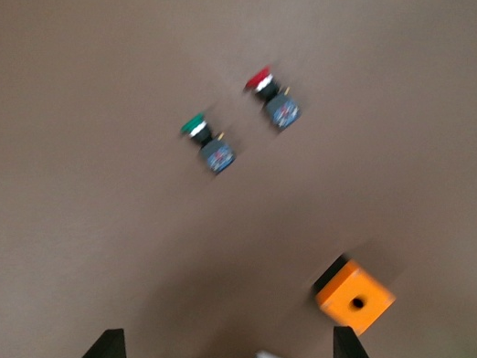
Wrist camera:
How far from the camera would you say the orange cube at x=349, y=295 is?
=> about 49.3 cm
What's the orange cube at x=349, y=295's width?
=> about 9.9 cm
